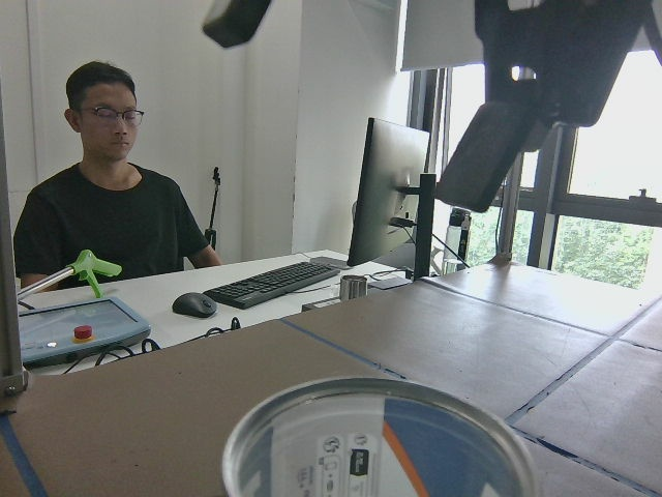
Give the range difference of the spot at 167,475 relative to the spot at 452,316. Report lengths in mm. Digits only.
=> -459
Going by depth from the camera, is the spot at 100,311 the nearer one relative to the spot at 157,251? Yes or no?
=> Yes.
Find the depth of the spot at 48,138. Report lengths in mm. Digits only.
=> 2184
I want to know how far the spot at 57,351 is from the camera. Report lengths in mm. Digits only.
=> 804
